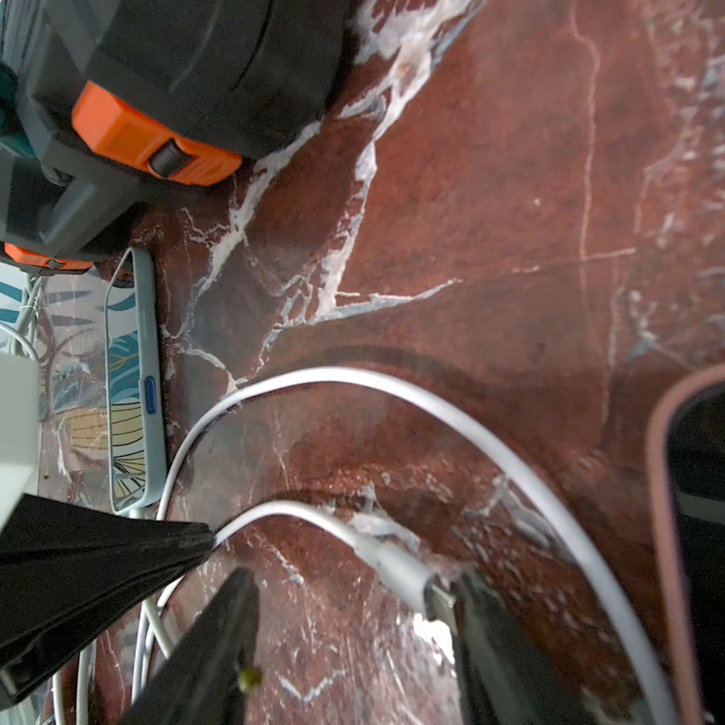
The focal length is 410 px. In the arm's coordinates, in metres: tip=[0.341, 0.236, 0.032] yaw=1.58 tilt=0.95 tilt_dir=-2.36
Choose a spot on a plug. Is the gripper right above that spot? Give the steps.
Plug: pixel (399, 569)
Spot straight below the gripper: (396, 572)
Error right in the image ≈ 0.001 m
Error up in the image ≈ 0.000 m
Image right, in the arm's axes = (cos(yaw), sin(yaw)) = (cos(1.58), sin(1.58)) = (-0.009, 1.000)
Image up, in the arm's axes = (-sin(yaw), cos(yaw)) = (-1.000, -0.009)
Move = error right × image right + error up × image up = 0.001 × (-0.009, 1.000) + 0.000 × (-1.000, -0.009) = (0.000, 0.001) m
Target = tip + move = (0.341, 0.236) + (0.000, 0.001) = (0.341, 0.237) m
Length of the move = √(0.000² + 0.001²) = 0.001 m
Lined up (within 0.02 m)? 0.001 < 0.02, so yes
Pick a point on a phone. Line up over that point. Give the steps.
Phone: pixel (142, 376)
Spot straight below the gripper: (396, 572)
Error right in the image ≈ -0.175 m
Error up in the image ≈ 0.061 m
Image right, in the arm's axes = (cos(yaw), sin(yaw)) = (cos(1.58), sin(1.58)) = (-0.009, 1.000)
Image up, in the arm's axes = (-sin(yaw), cos(yaw)) = (-1.000, -0.009)
Move = error right × image right + error up × image up = -0.175 × (-0.009, 1.000) + 0.061 × (-1.000, -0.009) = (-0.059, -0.176) m
Target = tip + move = (0.341, 0.236) + (-0.059, -0.176) = (0.282, 0.060) m
Length of the move = √((-0.059)² + (-0.176)²) = 0.186 m
Already lined up (within 0.02 m)? 0.186 ≥ 0.02, so no
